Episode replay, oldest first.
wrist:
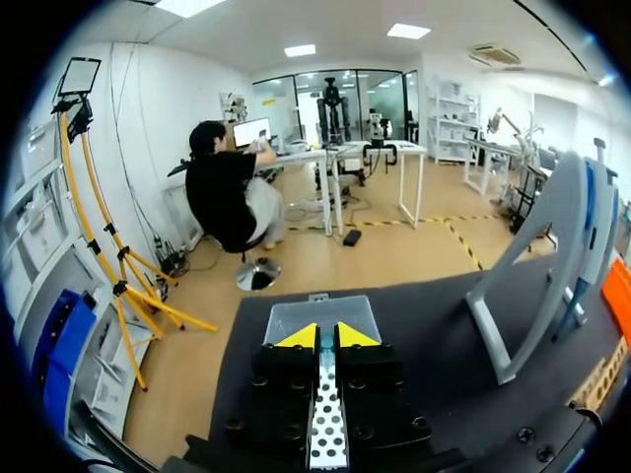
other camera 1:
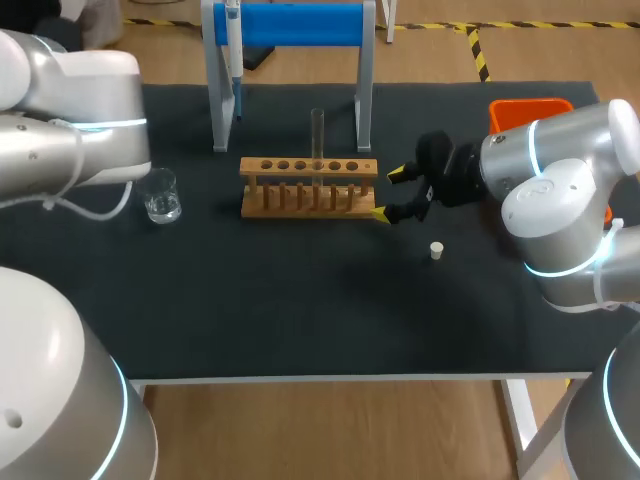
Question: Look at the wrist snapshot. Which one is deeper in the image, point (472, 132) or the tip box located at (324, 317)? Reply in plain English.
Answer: Looks like point (472, 132).

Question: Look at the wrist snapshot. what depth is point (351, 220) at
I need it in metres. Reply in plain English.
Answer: 2.07 meters.

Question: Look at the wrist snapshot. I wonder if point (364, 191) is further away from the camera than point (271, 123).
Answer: no

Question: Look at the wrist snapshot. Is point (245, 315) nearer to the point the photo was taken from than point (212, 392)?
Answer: yes

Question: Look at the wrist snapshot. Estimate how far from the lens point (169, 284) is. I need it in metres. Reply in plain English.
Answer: I'd say 1.52 meters.

